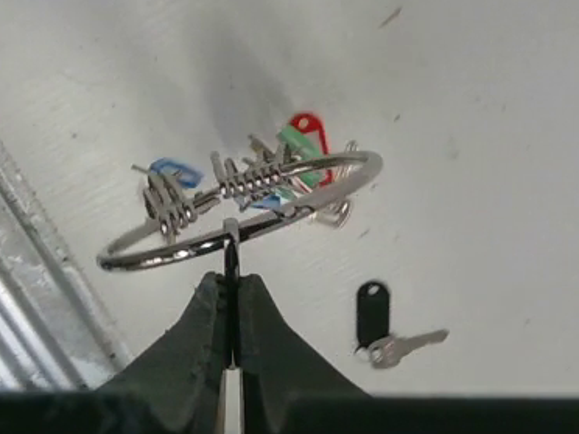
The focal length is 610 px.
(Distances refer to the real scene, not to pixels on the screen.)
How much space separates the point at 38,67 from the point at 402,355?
28.8cm

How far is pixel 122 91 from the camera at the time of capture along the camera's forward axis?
339 mm

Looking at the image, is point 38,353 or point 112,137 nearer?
point 112,137

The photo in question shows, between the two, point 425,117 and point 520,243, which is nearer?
point 425,117

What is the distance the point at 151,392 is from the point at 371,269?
0.318 m

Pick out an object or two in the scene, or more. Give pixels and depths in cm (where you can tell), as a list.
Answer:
- table (519, 21): 35.0 cm
- keyring (277, 221)

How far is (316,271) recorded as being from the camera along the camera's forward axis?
0.384m

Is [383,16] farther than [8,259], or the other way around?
[8,259]

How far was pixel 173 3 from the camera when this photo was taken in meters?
0.328

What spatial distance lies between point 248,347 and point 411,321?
0.320 metres

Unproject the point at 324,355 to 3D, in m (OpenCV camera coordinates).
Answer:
(0.022, 0.091, 0.402)

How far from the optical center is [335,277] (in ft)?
1.266

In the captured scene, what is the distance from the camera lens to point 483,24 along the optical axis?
34.8 centimetres

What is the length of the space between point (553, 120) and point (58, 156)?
0.961 feet

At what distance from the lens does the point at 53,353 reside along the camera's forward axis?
38.7 cm

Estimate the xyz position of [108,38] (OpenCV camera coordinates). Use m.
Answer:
(-0.101, -0.100, 0.329)

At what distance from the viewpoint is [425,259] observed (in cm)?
38.8

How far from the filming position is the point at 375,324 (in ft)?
1.298
